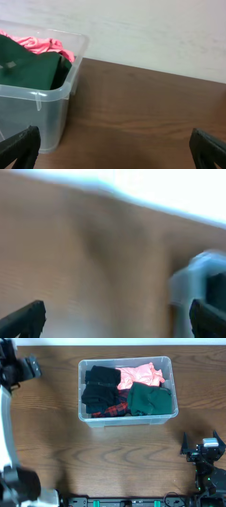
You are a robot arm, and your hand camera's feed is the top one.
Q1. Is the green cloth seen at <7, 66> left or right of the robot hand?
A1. Left.

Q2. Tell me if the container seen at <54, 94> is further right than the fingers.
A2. No.

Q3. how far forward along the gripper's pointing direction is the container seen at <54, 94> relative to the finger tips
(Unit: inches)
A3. 3.3 in.

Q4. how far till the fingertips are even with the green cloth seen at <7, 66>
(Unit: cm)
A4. 13.5 cm.

